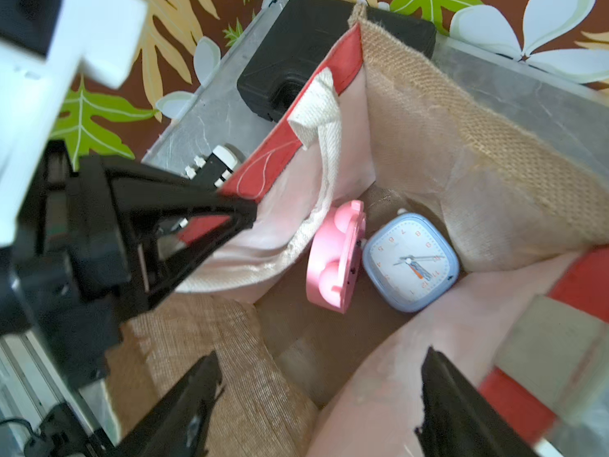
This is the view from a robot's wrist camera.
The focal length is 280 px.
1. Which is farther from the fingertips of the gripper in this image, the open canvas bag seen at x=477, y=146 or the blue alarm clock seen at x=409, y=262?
the blue alarm clock
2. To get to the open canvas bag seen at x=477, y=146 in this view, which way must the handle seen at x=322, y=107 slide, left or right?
right
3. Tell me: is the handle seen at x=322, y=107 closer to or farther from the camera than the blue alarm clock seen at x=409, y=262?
closer
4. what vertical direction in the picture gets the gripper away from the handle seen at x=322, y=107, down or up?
down
